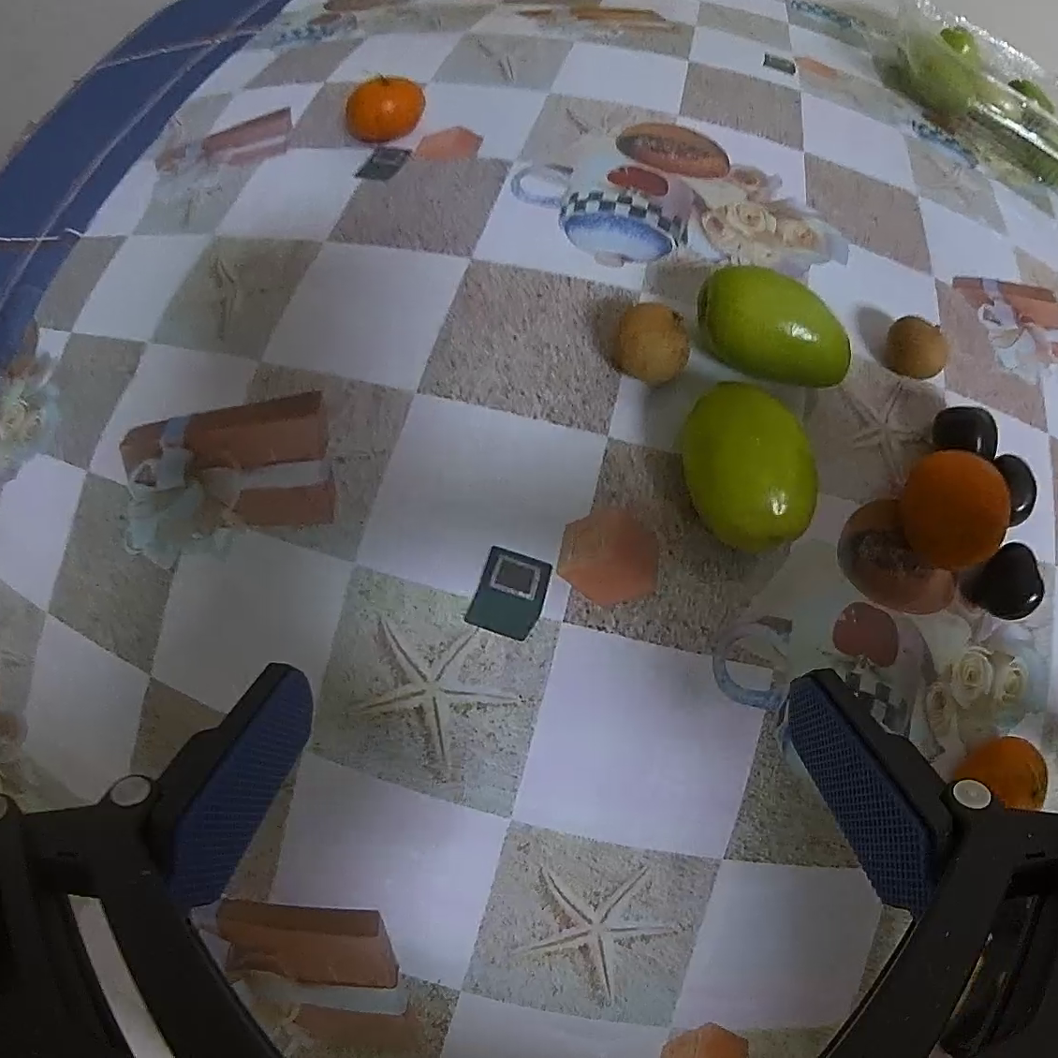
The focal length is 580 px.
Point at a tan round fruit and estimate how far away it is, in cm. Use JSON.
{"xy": [653, 349], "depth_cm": 17.4}
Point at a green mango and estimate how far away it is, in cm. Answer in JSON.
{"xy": [761, 320], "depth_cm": 16.7}
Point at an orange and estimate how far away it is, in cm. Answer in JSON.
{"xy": [954, 502], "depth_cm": 14.8}
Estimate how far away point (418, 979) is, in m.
0.130
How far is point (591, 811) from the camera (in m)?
0.151
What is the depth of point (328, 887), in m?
0.141
